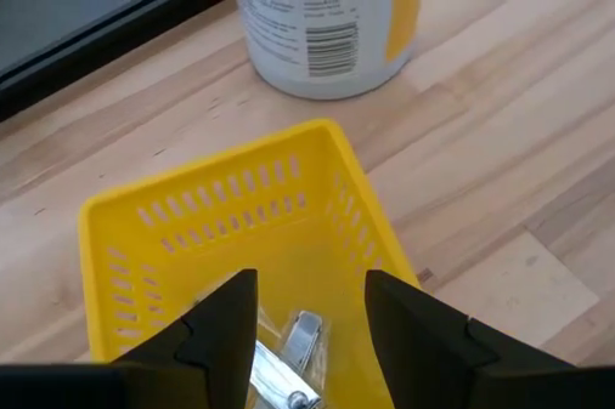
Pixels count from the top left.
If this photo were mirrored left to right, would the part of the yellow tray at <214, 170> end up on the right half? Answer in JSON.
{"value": "yes"}
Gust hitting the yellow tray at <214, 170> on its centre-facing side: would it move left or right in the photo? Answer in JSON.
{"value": "left"}
